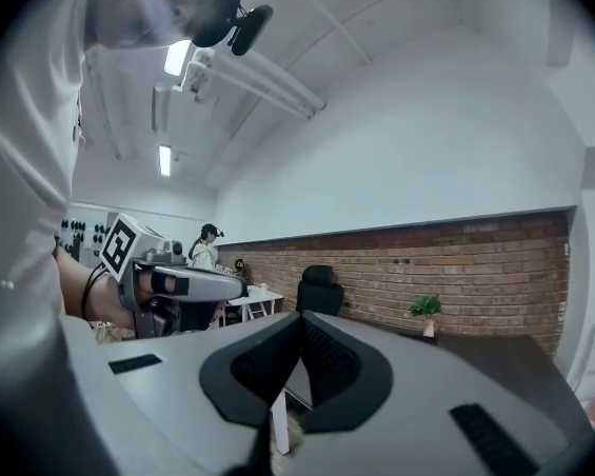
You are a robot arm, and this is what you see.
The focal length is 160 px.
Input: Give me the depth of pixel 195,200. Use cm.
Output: about 412.3 centimeters
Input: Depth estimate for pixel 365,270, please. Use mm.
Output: about 1141 millimeters
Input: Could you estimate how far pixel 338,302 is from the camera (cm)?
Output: about 113.7 centimeters
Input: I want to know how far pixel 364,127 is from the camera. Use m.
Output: about 1.071 meters
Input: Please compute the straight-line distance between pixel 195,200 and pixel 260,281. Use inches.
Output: about 135.9 inches
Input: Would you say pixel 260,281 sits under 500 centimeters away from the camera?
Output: yep
